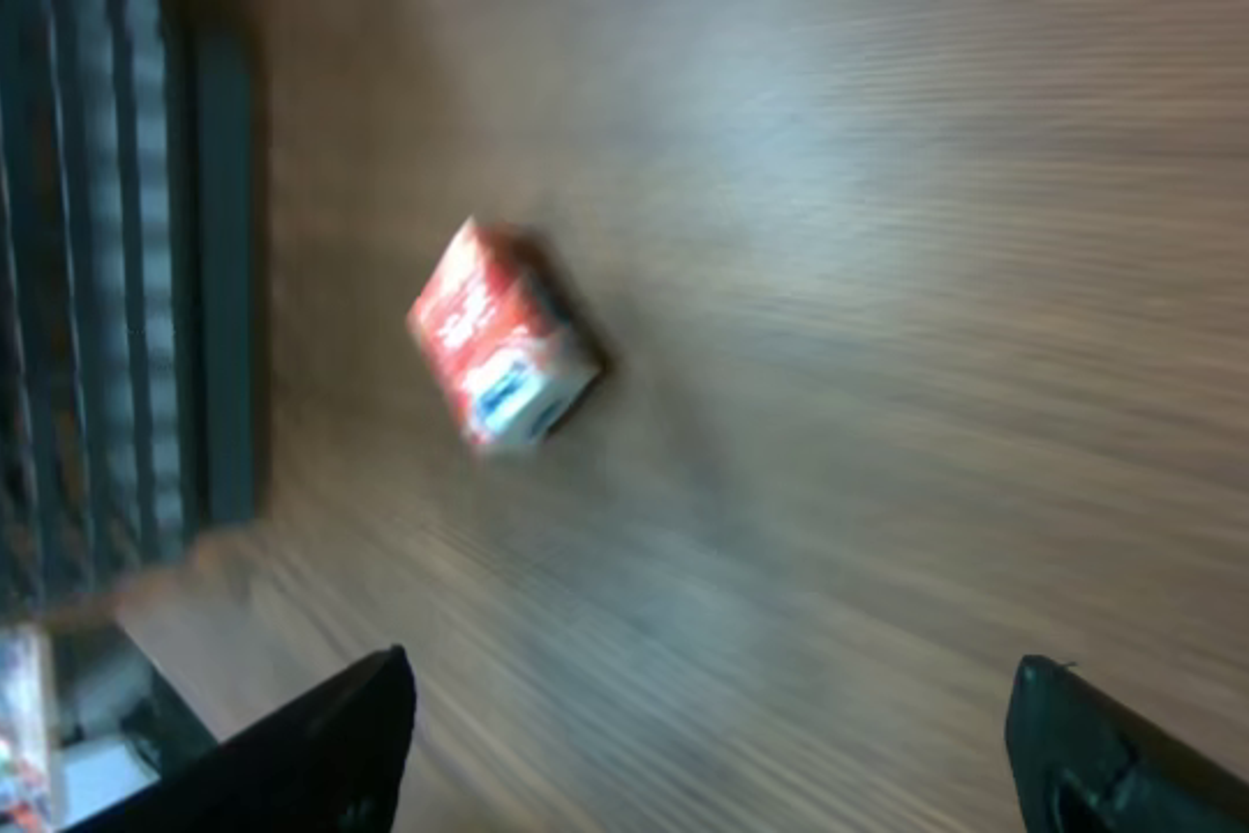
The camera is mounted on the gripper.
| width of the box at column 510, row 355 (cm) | 5.6 |
